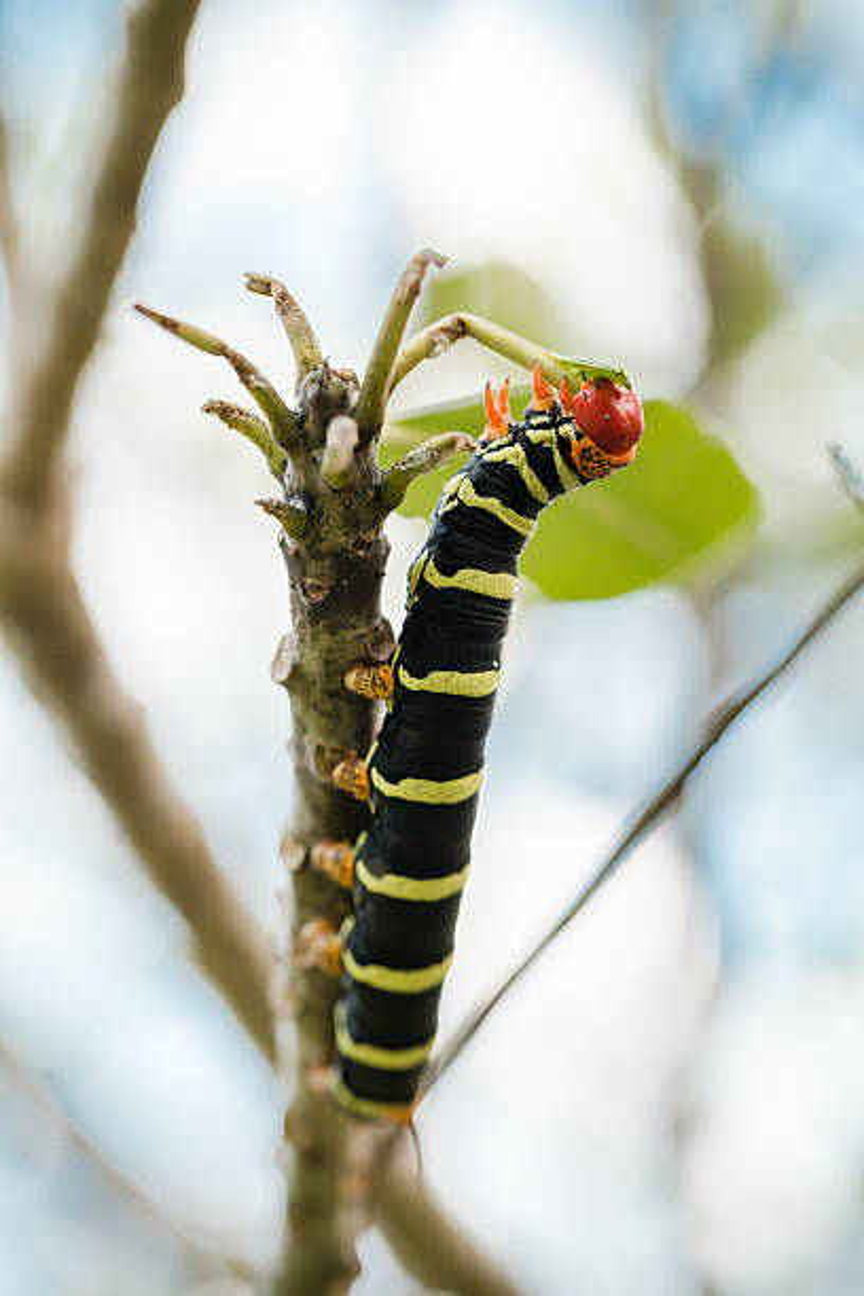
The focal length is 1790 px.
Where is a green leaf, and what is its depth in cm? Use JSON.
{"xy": [619, 511], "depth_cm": 27.7}
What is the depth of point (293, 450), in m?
0.22
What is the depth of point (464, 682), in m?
0.28
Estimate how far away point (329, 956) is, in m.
0.28
